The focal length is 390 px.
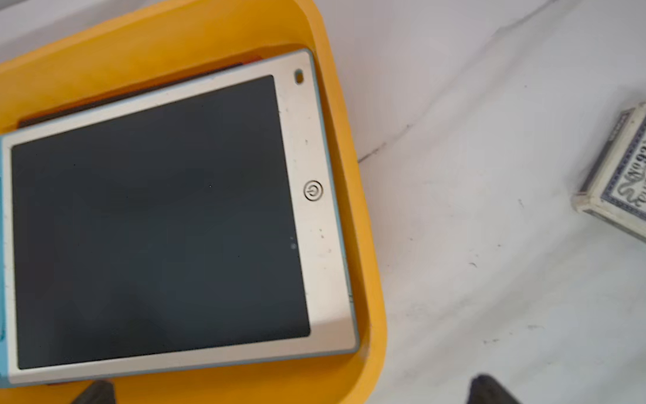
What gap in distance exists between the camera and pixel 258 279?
0.262 meters

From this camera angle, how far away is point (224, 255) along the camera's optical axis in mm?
269

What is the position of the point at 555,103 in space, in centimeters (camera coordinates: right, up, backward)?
(14.8, 6.0, -26.9)

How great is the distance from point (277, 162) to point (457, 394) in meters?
0.180

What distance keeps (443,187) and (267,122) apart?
0.127 m

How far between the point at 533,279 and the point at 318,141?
0.157 m

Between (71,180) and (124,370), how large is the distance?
0.142 m

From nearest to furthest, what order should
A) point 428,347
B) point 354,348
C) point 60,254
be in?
point 354,348 < point 428,347 < point 60,254

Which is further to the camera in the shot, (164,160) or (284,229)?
(164,160)

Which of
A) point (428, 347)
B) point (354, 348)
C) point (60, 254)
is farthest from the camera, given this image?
point (60, 254)

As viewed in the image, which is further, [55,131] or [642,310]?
[55,131]

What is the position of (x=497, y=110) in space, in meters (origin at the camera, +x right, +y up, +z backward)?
(0.114, 0.057, -0.273)

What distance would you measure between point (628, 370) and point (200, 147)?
0.296 m

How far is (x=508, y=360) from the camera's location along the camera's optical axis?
25.9 cm

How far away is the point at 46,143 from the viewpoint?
0.302 metres

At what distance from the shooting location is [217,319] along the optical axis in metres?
0.264

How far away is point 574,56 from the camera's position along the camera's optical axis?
27.0 cm

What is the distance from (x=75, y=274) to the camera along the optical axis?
0.938 feet

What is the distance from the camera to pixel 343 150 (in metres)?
0.215

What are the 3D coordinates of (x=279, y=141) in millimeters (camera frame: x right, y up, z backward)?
(-31, 40, -269)

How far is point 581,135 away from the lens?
0.869ft

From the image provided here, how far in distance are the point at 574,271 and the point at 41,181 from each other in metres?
0.388
